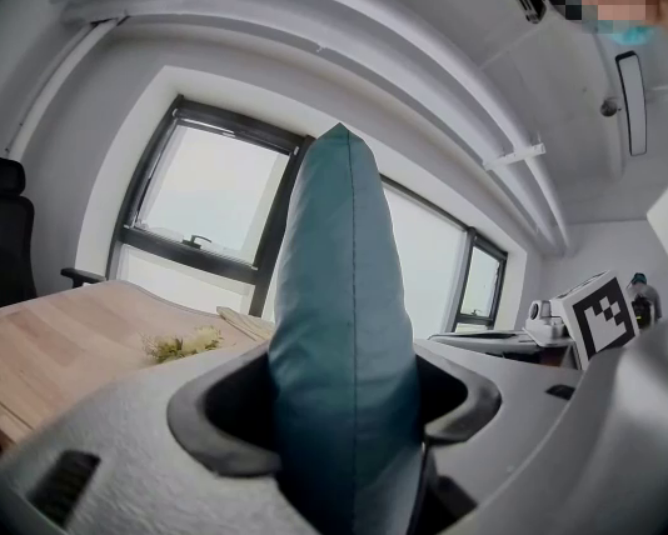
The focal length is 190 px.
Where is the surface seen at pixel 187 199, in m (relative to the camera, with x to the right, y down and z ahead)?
(-0.870, -0.384, 0.905)

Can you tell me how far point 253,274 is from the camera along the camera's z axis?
101.0 cm

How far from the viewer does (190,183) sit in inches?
35.37

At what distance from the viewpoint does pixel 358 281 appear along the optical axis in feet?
0.268

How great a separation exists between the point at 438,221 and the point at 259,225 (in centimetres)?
150.0

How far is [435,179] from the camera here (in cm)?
107.8

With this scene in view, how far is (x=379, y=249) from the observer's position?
3.58 inches

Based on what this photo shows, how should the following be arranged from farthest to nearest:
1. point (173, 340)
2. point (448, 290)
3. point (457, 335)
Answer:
1. point (448, 290)
2. point (173, 340)
3. point (457, 335)

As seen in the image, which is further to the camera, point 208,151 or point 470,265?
point 470,265

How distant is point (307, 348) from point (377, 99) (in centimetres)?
126.3

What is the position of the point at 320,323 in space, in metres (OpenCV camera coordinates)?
(-0.005, 0.023, 0.077)

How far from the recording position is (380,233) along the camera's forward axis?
94mm

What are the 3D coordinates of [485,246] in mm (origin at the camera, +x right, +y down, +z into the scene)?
(1686, -197, 1752)

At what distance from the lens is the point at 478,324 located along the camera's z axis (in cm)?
188.9

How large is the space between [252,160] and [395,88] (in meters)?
0.921

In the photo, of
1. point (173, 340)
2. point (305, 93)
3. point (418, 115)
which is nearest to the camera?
point (173, 340)

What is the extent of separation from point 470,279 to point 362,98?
1966mm

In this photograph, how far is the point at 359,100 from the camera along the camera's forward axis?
0.825 m

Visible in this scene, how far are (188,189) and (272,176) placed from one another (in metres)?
0.518

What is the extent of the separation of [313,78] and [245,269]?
1126mm

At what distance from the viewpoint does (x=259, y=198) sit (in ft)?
3.442

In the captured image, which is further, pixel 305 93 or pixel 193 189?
pixel 193 189

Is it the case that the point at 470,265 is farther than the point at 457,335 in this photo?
Yes
